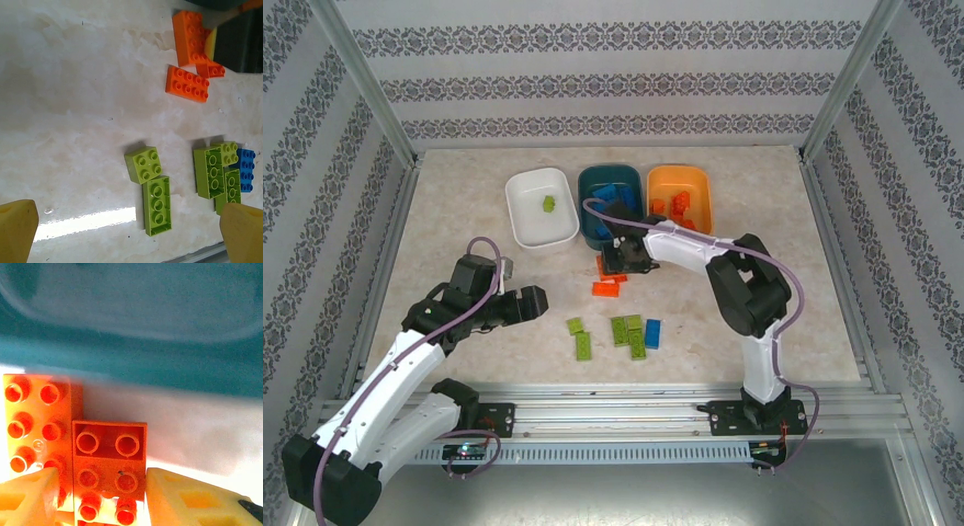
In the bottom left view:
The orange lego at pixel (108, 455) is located 1.2 cm from the end effector's fingertips.
